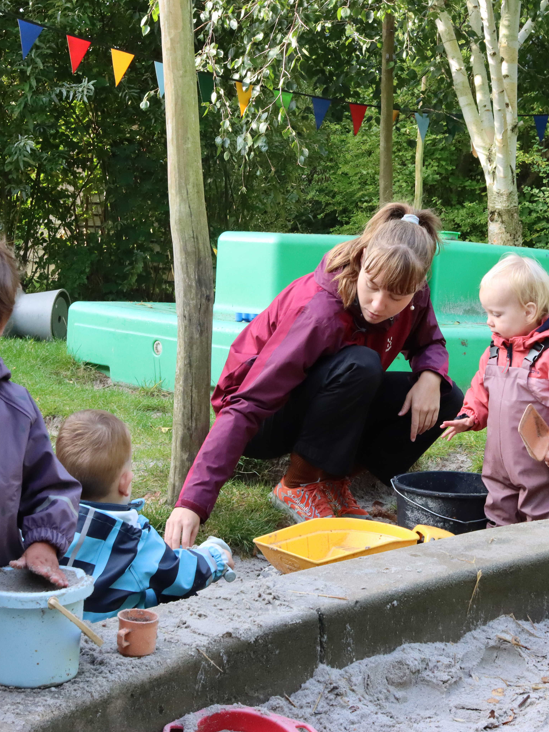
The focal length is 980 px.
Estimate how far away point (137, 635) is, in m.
1.689
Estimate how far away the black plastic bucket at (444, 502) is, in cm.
317.2
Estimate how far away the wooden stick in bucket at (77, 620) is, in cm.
150.1
